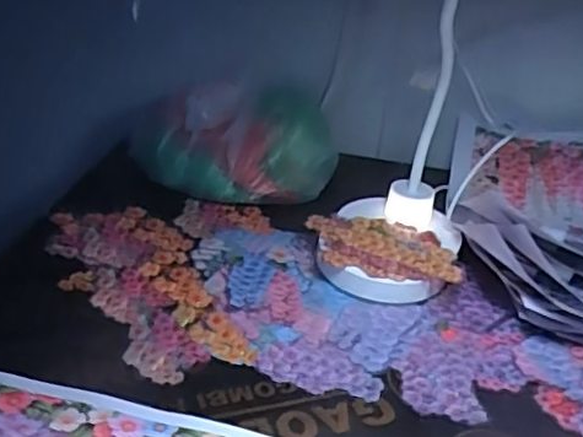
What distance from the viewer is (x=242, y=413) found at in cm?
47.2

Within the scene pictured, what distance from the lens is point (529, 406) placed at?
0.50 metres

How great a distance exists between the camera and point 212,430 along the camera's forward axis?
1.498 feet

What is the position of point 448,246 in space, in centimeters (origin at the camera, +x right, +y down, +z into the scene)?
(14.1, 2.5, 63.9)

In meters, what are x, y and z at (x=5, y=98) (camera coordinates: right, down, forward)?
(-0.646, -0.270, 1.557)

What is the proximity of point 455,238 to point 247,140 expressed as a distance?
23.0 centimetres

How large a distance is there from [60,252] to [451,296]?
0.35 meters

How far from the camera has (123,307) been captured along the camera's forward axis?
1.835ft

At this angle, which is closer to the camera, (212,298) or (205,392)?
(205,392)

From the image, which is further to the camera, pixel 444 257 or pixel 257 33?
pixel 257 33

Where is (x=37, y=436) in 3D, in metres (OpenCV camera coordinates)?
(-0.161, 0.138, 0.439)

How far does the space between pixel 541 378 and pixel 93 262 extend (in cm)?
37.9

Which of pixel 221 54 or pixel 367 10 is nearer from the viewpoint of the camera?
pixel 367 10

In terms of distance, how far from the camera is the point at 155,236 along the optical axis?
2.162 ft

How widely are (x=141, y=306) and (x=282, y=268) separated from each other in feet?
0.43

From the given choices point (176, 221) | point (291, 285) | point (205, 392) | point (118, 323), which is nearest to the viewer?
point (205, 392)

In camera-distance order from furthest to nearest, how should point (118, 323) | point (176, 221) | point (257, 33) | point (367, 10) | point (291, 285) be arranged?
point (257, 33)
point (367, 10)
point (176, 221)
point (291, 285)
point (118, 323)

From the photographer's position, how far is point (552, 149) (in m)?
0.77

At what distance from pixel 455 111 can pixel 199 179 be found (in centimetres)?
29.5

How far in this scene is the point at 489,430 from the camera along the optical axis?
0.48m

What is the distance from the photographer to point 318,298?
23.31 inches

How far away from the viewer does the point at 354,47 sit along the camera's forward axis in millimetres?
832

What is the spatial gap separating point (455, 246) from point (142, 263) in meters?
0.28
